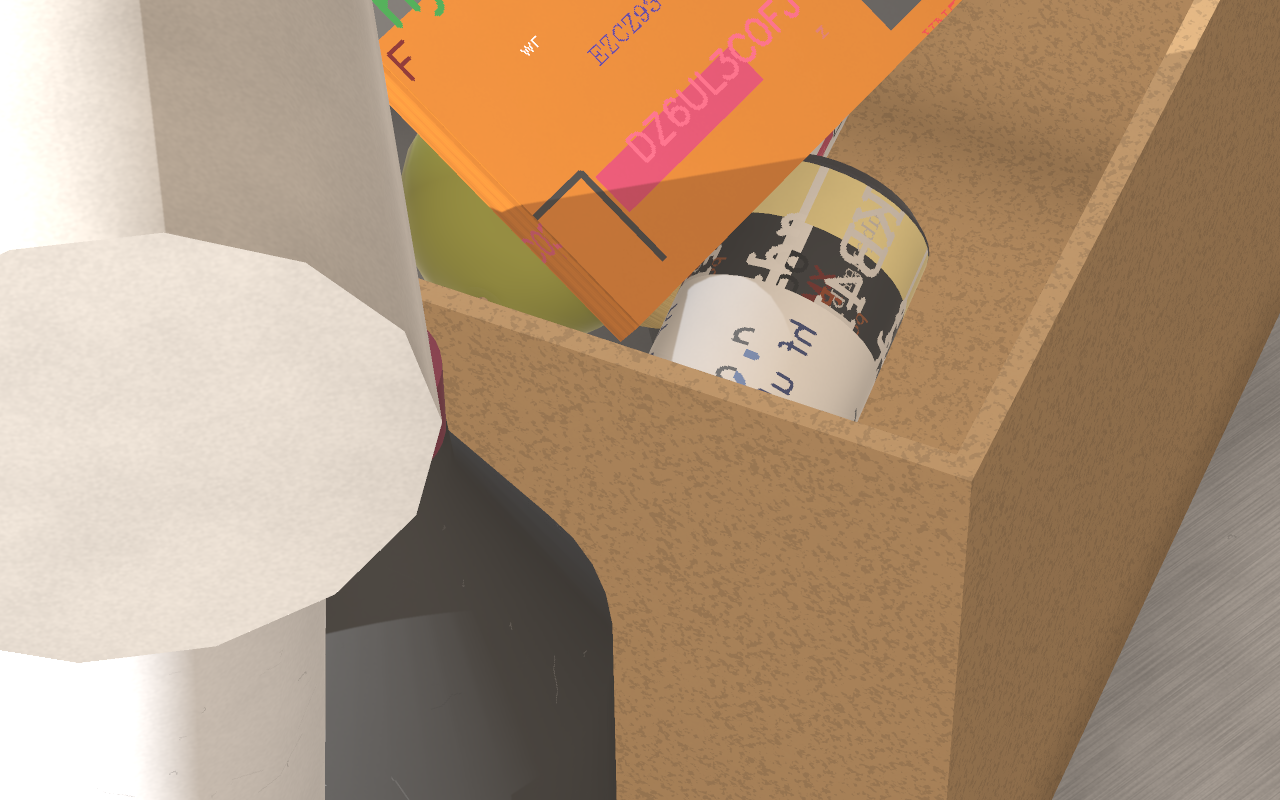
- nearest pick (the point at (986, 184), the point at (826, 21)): point at (826, 21)
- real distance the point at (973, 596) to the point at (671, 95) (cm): 16
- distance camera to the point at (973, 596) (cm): 87
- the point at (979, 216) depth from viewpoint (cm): 118
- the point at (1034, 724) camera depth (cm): 99
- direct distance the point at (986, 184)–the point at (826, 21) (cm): 22
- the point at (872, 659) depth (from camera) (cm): 88
